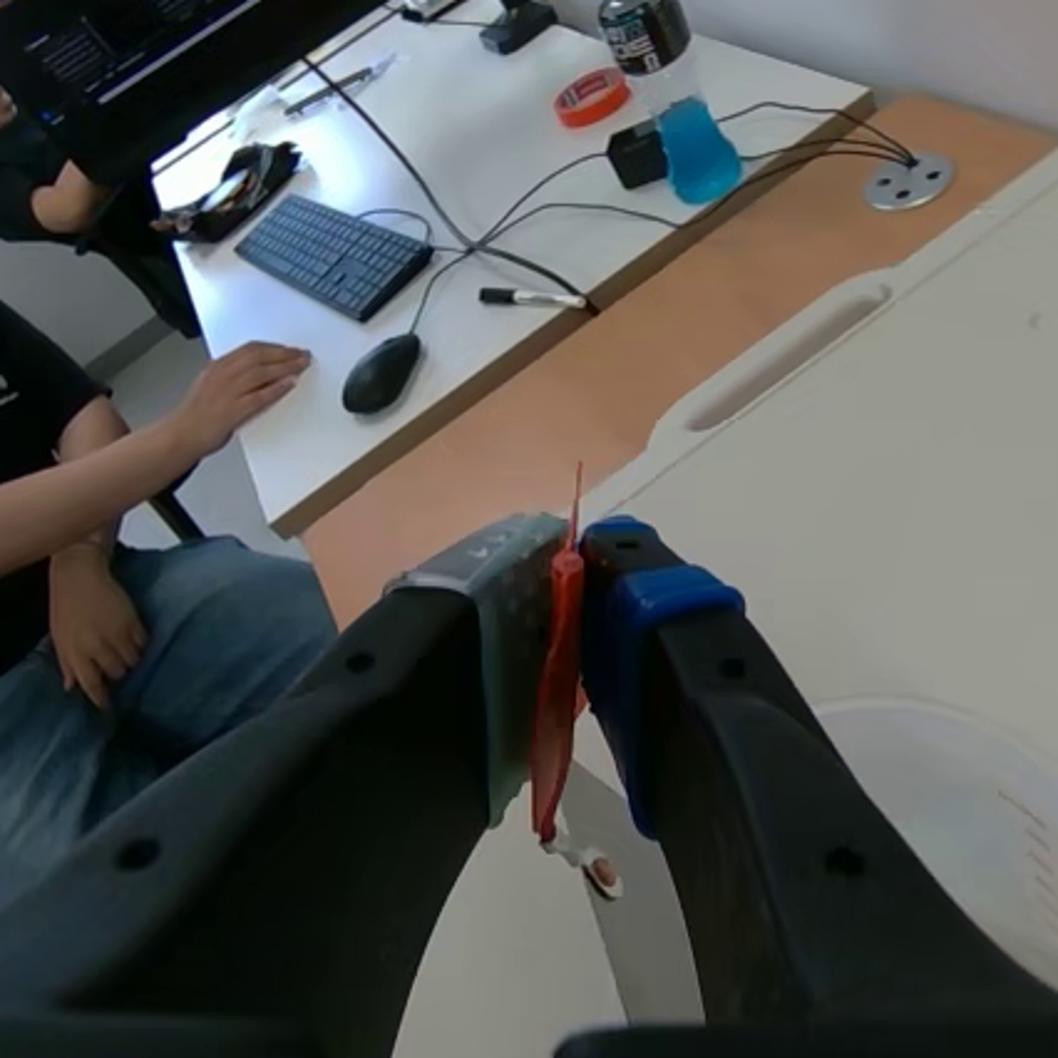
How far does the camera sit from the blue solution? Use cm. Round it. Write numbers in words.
Ninety-two centimetres
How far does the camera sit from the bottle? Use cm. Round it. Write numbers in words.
Eighty-two centimetres
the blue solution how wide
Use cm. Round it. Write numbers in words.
Six centimetres
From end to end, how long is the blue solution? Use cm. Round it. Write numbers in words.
Nine centimetres
